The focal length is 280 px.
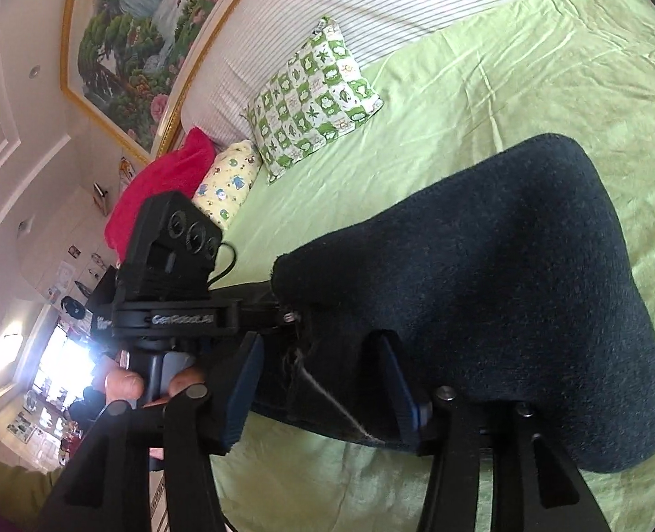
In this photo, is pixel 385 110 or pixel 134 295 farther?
pixel 385 110

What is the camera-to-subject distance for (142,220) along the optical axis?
162mm

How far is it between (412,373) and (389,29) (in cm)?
55.9

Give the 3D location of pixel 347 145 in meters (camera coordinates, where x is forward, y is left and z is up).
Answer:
(0.453, -0.036, 0.207)

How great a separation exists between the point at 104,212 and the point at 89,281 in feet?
2.47

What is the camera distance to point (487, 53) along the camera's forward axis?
273 millimetres

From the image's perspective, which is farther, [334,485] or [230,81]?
[230,81]

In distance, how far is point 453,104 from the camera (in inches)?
11.96

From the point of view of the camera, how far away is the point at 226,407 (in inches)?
2.85

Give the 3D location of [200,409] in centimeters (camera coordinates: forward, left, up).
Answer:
(6.9, 3.7, -4.2)

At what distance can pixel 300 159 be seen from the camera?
583 millimetres

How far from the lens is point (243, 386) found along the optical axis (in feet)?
0.28

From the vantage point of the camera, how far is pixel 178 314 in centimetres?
12.5

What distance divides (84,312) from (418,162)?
3.06 metres

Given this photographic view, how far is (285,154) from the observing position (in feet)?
1.93

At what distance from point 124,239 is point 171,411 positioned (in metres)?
0.72

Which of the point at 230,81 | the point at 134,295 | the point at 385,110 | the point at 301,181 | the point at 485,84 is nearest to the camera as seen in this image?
the point at 134,295

